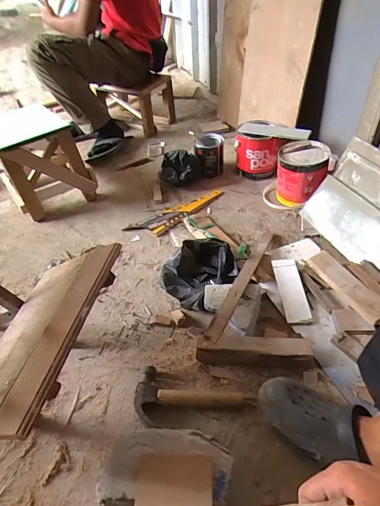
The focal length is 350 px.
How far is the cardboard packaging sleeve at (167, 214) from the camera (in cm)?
114.1
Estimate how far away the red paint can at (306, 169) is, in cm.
111.9
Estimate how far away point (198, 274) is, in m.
0.838
